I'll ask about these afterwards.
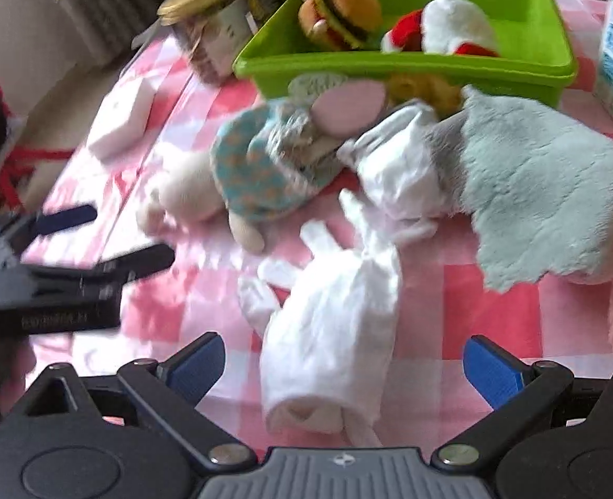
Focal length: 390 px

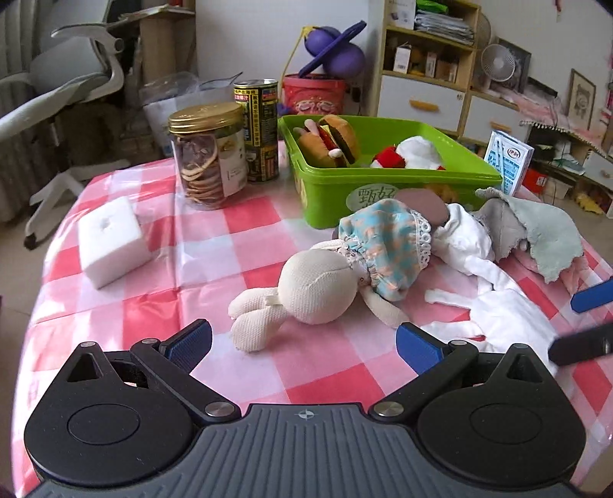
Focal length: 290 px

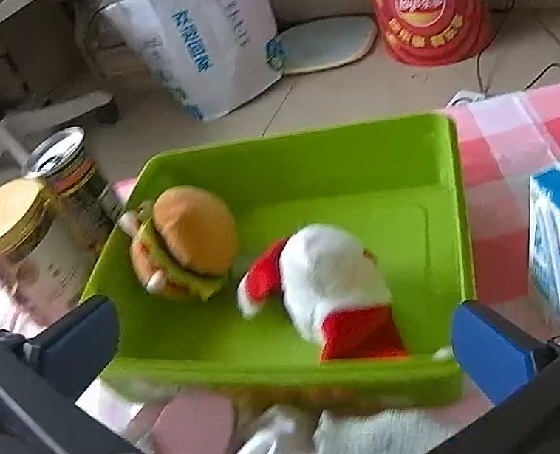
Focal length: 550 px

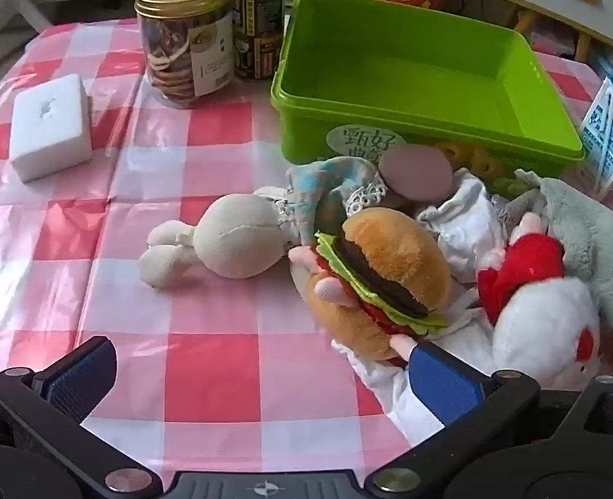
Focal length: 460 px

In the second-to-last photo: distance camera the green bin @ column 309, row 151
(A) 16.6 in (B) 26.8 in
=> A
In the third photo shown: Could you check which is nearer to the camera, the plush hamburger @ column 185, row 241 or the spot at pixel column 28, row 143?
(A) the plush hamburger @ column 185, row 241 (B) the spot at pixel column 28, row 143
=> A
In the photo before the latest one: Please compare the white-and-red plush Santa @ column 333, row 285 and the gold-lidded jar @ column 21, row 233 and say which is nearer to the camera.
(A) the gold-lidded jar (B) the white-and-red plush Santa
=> B
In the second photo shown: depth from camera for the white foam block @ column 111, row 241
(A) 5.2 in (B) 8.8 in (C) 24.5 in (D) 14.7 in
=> B
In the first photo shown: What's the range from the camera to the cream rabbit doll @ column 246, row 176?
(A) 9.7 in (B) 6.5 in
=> A
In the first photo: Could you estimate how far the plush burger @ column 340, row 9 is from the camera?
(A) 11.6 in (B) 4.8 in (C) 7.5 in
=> A
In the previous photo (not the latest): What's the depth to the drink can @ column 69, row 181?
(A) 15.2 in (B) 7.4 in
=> A
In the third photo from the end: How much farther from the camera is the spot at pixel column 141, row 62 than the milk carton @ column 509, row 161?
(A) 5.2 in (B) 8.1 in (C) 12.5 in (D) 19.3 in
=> D
